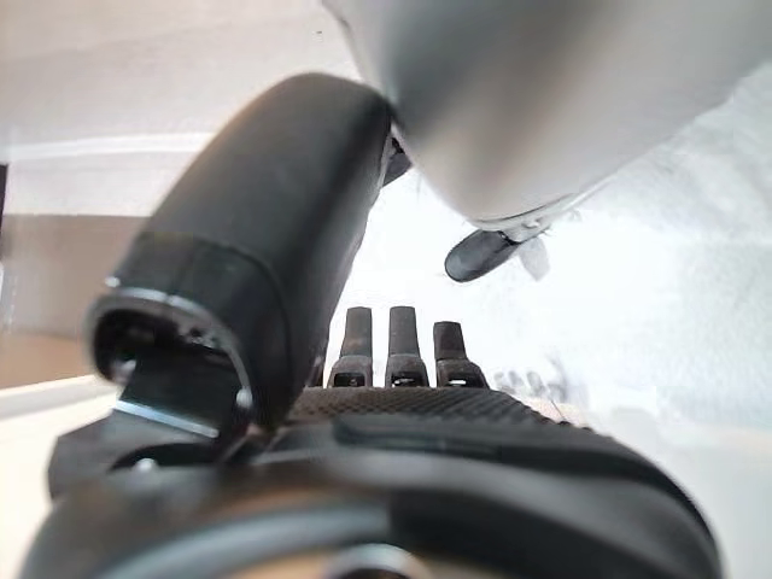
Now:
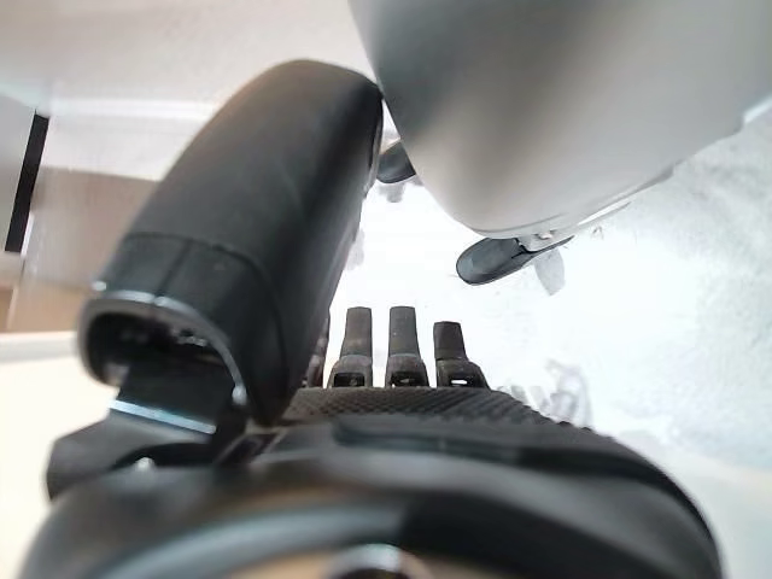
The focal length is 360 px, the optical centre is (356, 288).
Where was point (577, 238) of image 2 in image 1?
[555, 225]
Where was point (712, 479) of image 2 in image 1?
[716, 443]
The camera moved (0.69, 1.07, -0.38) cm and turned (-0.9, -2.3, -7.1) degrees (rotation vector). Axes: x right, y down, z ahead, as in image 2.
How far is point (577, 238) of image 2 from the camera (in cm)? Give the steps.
Match in image 1: (555, 225)
Lens distortion: small
With the camera's turn undone = (555, 225) rotated by (0.9, 2.3, 7.1) degrees = (582, 244)
Shift in y = 244 - 238 = 6 px, too small to triangulate
Depth by eye ~ 61.1 cm
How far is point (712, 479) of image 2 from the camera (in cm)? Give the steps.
Match in image 1: (716, 443)
Lens distortion: small
With the camera's turn undone = (716, 443) rotated by (0.9, 2.3, 7.1) degrees = (720, 488)
Shift in y = 488 - 479 = 9 px, too small to triangulate
Depth by eye ~ 52.1 cm
